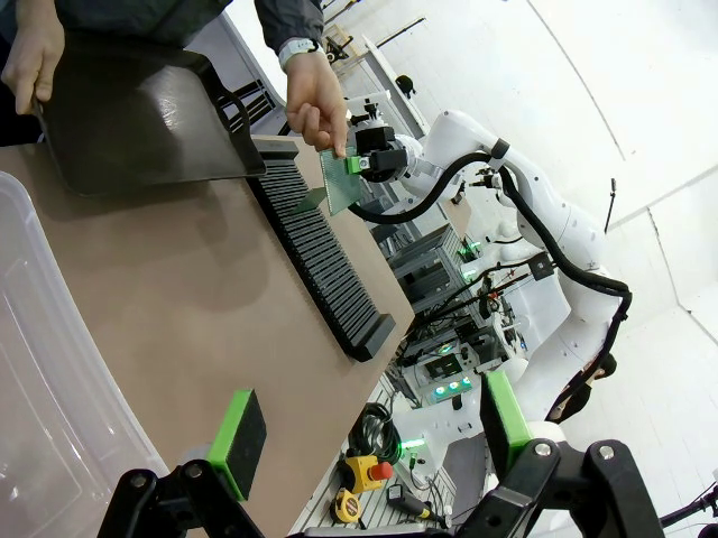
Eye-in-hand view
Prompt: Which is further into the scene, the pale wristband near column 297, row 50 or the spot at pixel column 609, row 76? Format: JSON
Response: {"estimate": "spot at pixel column 609, row 76"}

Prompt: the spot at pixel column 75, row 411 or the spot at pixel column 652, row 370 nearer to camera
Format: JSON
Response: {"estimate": "spot at pixel column 75, row 411"}

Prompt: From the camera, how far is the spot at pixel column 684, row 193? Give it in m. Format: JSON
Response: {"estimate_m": 2.51}

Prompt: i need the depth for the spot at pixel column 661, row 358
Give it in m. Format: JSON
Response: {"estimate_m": 2.40}

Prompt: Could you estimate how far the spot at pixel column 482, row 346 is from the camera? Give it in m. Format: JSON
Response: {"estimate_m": 2.56}

